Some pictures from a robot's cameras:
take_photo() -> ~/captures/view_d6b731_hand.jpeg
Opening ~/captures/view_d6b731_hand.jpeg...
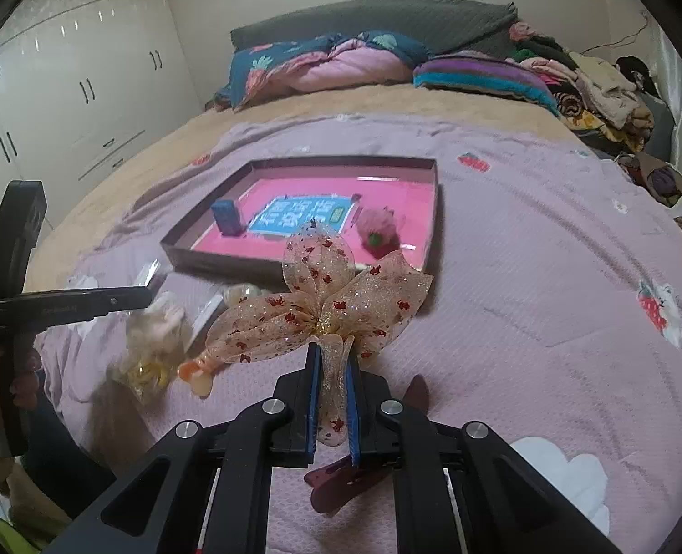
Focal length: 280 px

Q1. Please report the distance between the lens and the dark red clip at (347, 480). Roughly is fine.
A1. 131 millimetres

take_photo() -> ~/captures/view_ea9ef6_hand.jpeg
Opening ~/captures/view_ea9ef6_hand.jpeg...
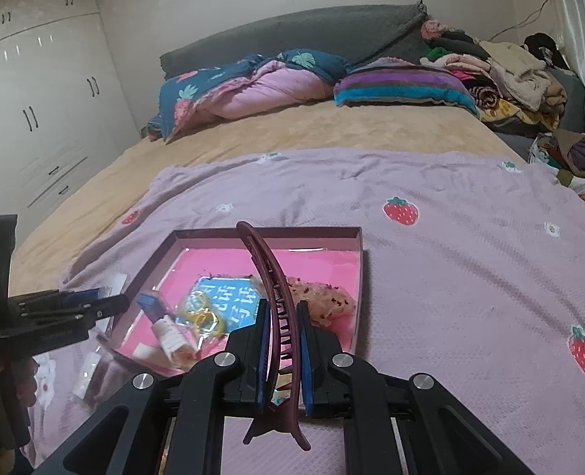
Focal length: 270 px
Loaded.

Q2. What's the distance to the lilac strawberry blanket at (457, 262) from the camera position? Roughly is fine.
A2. 285 millimetres

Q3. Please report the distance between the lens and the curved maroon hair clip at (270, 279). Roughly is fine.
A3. 117 millimetres

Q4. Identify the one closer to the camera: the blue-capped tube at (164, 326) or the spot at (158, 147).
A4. the blue-capped tube at (164, 326)

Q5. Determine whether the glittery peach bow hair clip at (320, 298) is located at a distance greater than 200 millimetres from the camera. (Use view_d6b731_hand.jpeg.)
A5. no

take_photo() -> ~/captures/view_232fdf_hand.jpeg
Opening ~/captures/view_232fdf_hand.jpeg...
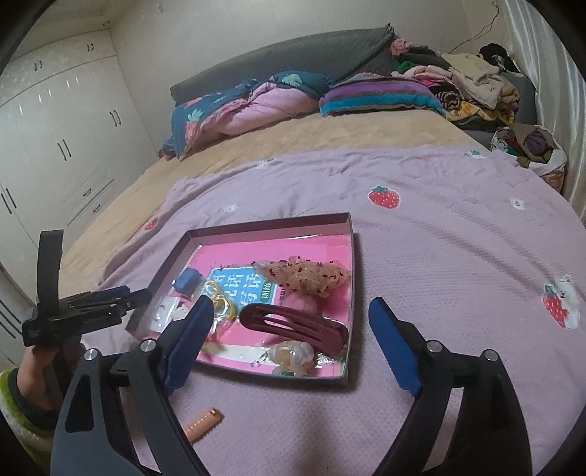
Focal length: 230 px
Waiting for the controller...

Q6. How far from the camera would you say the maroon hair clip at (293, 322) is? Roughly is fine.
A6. 217 millimetres

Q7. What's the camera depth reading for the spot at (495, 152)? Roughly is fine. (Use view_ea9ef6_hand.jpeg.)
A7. 512 millimetres

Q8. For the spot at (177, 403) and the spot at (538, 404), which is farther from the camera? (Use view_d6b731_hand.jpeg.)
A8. the spot at (177, 403)

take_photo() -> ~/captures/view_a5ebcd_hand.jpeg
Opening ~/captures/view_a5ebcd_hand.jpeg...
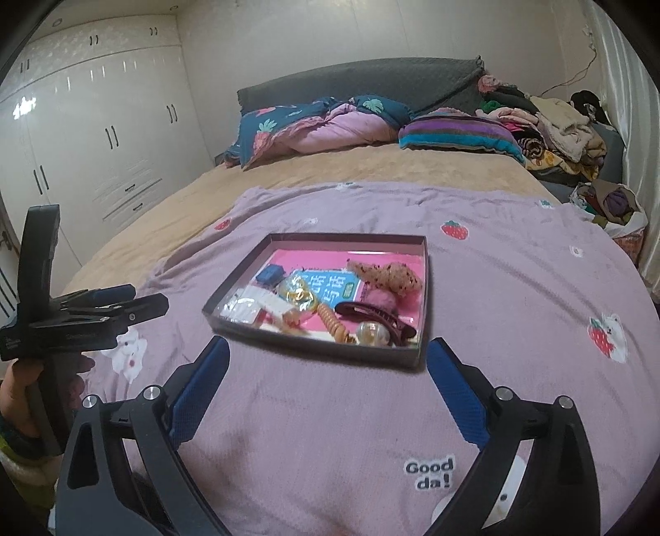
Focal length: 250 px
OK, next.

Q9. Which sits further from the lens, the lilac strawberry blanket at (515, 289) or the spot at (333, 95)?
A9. the spot at (333, 95)

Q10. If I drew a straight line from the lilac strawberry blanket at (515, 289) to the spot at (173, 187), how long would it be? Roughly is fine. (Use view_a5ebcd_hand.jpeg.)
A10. 2837 millimetres

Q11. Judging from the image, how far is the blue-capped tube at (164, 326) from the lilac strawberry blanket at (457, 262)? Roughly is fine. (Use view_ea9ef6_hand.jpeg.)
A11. 357 millimetres

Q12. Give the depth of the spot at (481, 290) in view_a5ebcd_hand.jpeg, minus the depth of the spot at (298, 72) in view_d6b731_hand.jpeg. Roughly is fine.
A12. -718 millimetres

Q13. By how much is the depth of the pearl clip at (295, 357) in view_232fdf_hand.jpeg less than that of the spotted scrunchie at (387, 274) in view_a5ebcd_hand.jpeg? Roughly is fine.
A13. 127 millimetres

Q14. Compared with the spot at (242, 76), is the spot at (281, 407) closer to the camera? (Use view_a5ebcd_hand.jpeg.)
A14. yes

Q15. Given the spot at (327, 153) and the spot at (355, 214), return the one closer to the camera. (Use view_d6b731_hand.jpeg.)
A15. the spot at (355, 214)

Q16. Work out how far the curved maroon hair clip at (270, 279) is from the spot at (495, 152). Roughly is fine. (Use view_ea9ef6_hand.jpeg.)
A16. 710 millimetres

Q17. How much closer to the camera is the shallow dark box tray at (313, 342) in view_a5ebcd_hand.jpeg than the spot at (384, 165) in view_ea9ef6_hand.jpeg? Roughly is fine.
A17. 242 millimetres

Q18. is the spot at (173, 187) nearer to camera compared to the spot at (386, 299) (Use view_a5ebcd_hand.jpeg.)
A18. no

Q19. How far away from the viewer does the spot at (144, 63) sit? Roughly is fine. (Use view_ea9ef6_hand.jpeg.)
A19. 1904 millimetres

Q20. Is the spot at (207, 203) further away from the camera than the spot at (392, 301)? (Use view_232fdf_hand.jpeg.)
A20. yes

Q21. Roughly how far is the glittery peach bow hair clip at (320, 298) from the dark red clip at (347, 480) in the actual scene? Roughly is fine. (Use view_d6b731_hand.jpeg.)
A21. 109 millimetres

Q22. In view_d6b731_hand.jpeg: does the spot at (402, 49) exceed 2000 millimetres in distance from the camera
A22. no

